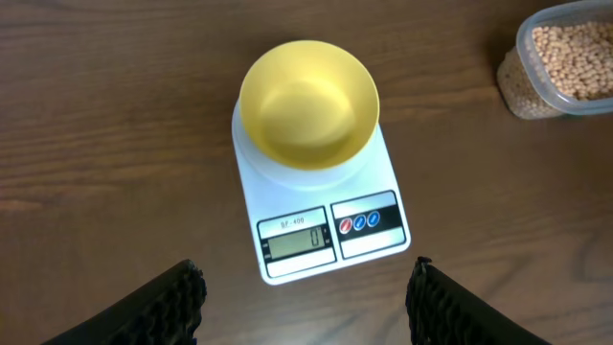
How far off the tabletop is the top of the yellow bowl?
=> 8.1 centimetres
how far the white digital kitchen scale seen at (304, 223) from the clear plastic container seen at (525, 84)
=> 28.4 centimetres
